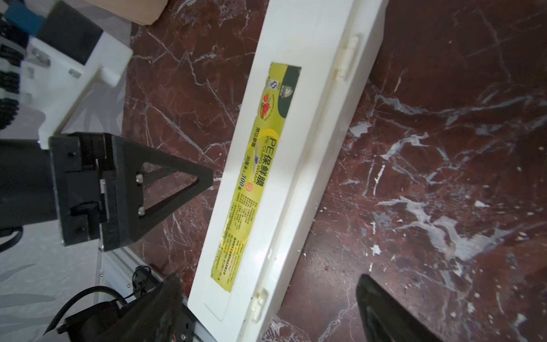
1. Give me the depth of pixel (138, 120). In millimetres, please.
439 millimetres
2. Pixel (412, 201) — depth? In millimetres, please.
199 millimetres
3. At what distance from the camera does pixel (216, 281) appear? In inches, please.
8.0 inches
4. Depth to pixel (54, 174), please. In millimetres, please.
109 millimetres
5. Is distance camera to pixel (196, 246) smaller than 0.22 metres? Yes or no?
No
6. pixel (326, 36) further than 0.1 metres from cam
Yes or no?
Yes
